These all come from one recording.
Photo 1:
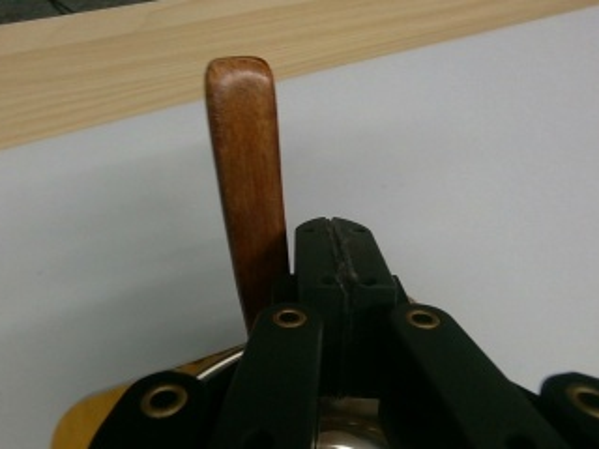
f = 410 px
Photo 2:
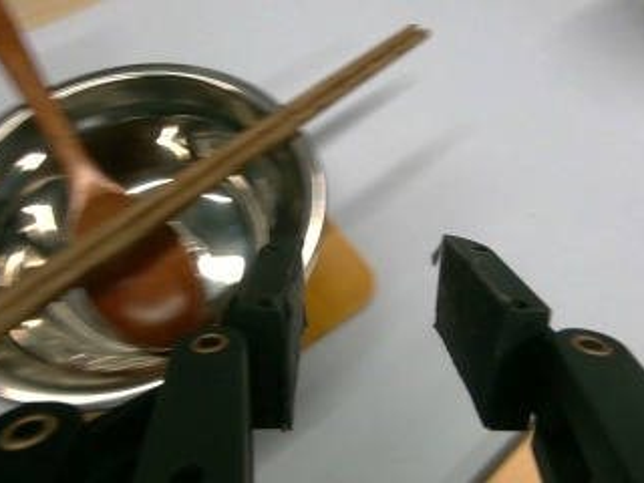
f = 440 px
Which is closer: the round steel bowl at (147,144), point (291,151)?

Point (291,151), I think.

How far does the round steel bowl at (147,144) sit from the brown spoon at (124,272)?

I get 6.2 cm.

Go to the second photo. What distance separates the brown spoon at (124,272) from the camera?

Depth: 16.2 cm.

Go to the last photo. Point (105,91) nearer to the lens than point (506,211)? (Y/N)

Y

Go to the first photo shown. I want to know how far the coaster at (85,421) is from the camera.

13.3 cm from the camera.

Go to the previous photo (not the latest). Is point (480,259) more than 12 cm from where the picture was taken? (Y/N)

Y

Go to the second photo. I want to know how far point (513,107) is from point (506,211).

I get 7.0 cm.

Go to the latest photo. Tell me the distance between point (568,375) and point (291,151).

That's roughly 12.6 cm.

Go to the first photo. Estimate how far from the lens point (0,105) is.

Around 19.9 cm.

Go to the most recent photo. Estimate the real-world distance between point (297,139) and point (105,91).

Straight line: 8.4 cm.

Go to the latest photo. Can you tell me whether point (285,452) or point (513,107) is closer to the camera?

That would be point (285,452).

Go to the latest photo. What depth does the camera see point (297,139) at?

Looks like 16.5 cm.

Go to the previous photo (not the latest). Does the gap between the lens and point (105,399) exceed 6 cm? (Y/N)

Y

